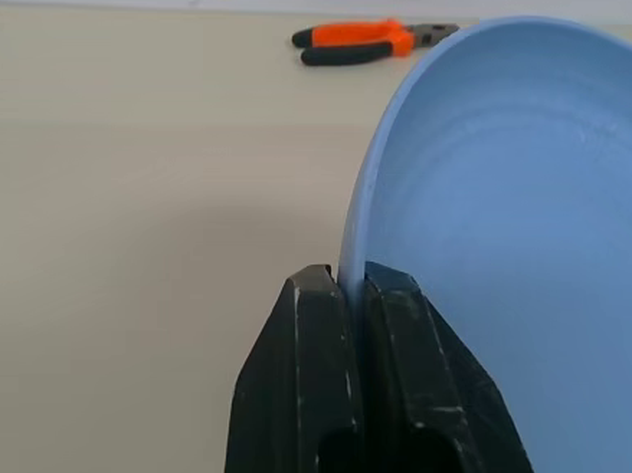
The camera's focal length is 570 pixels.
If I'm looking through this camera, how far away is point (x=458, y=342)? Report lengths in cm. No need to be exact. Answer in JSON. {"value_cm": 7}
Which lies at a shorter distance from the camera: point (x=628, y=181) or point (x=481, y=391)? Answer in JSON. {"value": "point (x=481, y=391)"}
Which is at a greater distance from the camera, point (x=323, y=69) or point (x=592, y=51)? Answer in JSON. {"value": "point (x=323, y=69)"}
